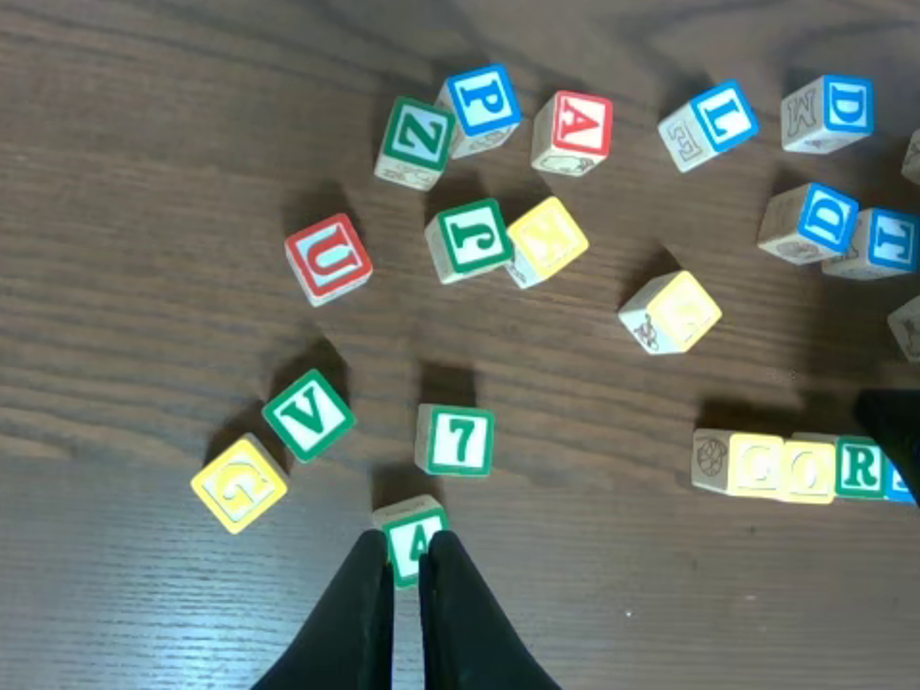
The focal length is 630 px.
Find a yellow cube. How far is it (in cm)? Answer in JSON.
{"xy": [241, 479], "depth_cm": 26.5}
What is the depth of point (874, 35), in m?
0.366
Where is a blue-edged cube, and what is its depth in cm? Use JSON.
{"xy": [805, 235], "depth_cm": 31.5}
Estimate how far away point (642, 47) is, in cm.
34.1
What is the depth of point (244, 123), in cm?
30.4
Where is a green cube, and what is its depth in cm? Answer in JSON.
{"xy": [310, 418], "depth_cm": 27.1}
